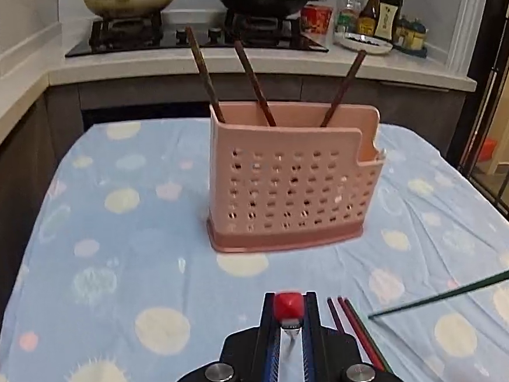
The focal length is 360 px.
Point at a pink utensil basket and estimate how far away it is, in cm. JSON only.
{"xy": [297, 184], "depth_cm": 35.0}
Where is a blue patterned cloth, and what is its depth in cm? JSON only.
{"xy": [125, 298], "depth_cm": 30.5}
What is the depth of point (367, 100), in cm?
102.7
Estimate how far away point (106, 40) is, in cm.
86.2
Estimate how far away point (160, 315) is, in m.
0.300
